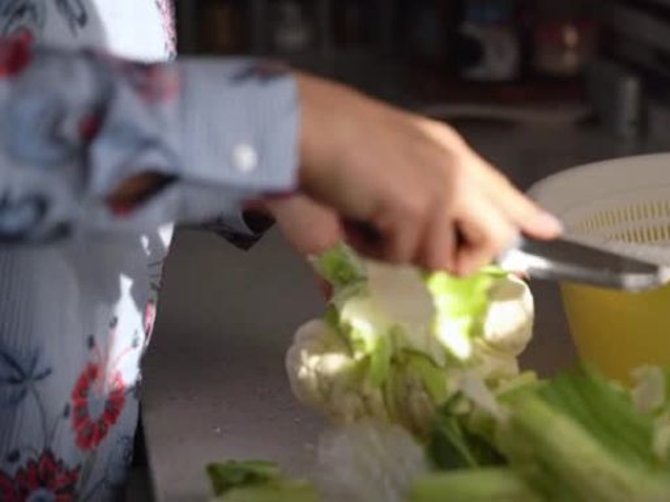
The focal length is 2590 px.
At what distance from the camera does the shirt cuff at (239, 124) appear, in feet? Round it.
~5 feet.
Is the shirt cuff at (239, 124) more than 0.36 feet wide, edge to edge? True or false?
False.
If I'm looking through this camera, how far away is the knife at (583, 266), in feet? Round it.
~6 feet.
